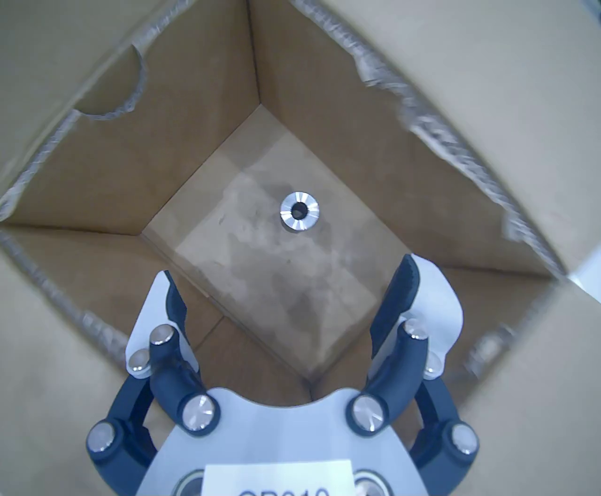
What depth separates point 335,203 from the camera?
11.34 inches

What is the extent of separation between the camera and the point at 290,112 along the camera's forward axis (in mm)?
243

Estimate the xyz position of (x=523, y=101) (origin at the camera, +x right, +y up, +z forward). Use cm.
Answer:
(14.2, 9.2, 12.9)

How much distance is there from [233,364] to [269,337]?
0.084m

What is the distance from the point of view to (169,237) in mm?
275

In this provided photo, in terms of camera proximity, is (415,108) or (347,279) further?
(347,279)

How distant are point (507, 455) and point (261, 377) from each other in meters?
0.198

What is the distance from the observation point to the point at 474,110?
13.3 cm

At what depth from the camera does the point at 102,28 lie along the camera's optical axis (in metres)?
0.106

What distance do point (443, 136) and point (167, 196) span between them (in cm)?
28.0

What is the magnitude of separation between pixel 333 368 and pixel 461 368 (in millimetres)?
159

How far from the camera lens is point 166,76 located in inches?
6.02

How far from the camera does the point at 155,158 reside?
8.09 inches

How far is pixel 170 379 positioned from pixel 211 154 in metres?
0.271

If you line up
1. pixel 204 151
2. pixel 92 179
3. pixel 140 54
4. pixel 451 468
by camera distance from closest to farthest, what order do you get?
pixel 451 468 < pixel 140 54 < pixel 92 179 < pixel 204 151

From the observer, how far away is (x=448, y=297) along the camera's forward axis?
0.272ft

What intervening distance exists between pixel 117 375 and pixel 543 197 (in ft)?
0.909

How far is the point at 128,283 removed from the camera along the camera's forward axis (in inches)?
7.26

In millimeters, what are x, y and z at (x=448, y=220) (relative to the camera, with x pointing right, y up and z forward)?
(128, 22, 192)

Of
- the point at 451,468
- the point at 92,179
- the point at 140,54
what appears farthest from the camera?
the point at 92,179

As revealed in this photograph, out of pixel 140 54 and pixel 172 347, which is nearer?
pixel 172 347

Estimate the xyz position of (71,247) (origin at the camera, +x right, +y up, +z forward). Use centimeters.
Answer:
(-17.3, -0.1, 16.2)
